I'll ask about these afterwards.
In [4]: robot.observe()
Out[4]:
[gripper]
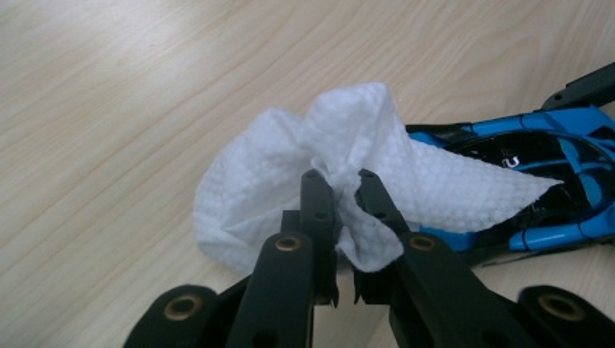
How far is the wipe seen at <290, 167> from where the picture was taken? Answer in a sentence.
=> I'd estimate 119 millimeters.
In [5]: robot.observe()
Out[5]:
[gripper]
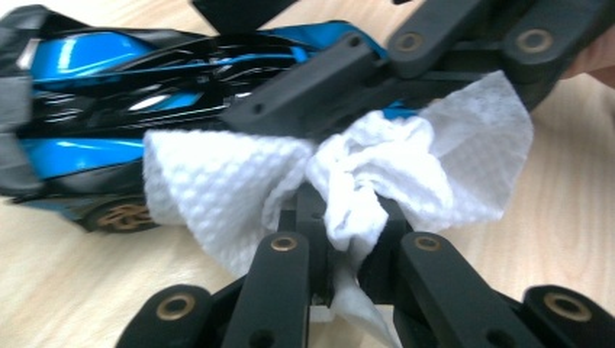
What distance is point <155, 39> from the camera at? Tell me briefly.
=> 106 millimeters, roughly.
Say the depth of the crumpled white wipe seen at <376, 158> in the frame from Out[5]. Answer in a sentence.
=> The camera is 76 millimeters from the crumpled white wipe seen at <376, 158> in the frame from Out[5].
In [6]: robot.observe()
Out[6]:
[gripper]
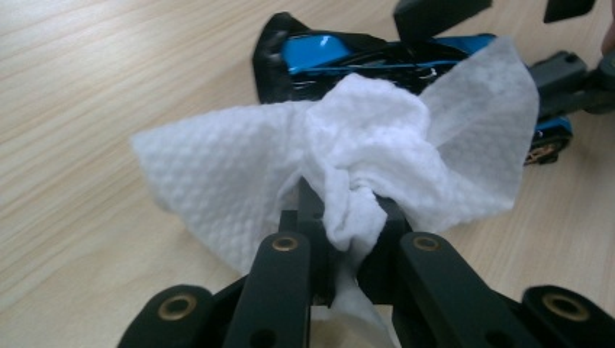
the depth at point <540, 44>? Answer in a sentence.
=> It's roughly 208 millimeters from the lens.
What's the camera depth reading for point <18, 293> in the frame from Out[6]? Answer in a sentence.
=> The depth is 94 millimeters.
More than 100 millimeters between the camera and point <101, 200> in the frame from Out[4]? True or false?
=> True.
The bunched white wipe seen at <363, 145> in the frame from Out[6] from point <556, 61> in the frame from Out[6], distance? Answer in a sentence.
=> I'd say 69 millimeters.
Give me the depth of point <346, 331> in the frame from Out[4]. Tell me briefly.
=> Roughly 132 millimeters from the viewpoint.
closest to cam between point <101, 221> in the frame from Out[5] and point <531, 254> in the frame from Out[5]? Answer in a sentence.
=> Point <101, 221> in the frame from Out[5] is closer.
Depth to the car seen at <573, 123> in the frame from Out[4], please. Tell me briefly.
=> Roughly 149 millimeters.
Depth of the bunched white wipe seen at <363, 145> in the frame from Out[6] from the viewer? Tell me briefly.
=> Close to 77 millimeters.
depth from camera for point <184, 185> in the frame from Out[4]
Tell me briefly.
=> Close to 156 millimeters.
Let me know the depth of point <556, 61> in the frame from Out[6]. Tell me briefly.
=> Estimated at 94 millimeters.
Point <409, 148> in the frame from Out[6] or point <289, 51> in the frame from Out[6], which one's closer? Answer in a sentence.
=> The nearer one is point <409, 148> in the frame from Out[6].
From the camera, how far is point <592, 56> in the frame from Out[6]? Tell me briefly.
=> 211 millimeters or so.
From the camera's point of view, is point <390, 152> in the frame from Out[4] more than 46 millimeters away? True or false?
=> True.
